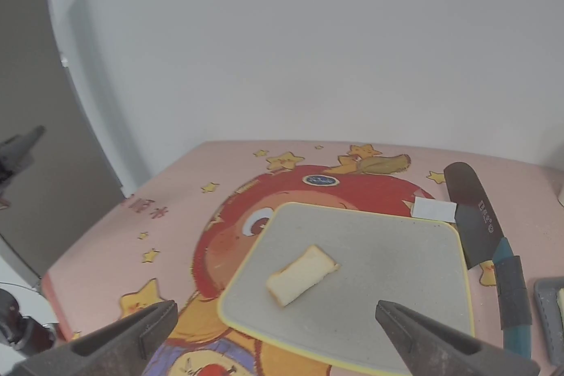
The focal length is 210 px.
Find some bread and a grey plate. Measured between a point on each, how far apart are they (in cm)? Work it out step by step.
Bread: pixel (307, 272), depth ≈ 22.3 cm
Grey plate: pixel (407, 261), depth ≈ 21.2 cm
Difference in the image plane ≈ 11.5 cm
Depth difference = 22.3 − 21.2 = 1.1 cm
Straight-line distance = √(difference in the image plane² + depth difference²) = √(11.5² + 1.1²) = 11.6 cm
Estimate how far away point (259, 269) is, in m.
0.243
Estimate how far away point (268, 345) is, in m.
0.173
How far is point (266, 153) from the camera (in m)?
0.509
